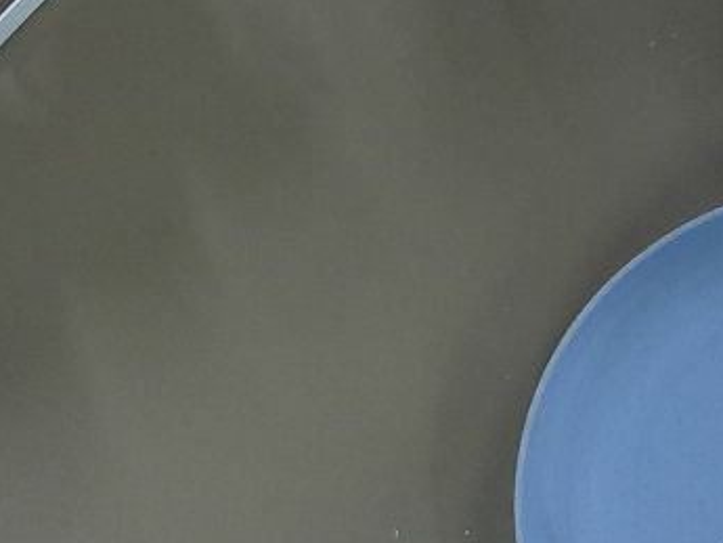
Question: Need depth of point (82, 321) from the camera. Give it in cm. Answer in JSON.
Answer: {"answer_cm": 38.5}

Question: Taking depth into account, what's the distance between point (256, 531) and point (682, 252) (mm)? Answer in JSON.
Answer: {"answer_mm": 190}

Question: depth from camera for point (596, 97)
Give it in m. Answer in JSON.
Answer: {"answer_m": 0.368}

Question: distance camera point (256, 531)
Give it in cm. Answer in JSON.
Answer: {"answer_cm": 37.8}

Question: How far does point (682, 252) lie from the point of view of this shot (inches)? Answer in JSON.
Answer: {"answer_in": 13.7}

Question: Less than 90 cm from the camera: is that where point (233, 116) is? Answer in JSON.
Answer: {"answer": true}

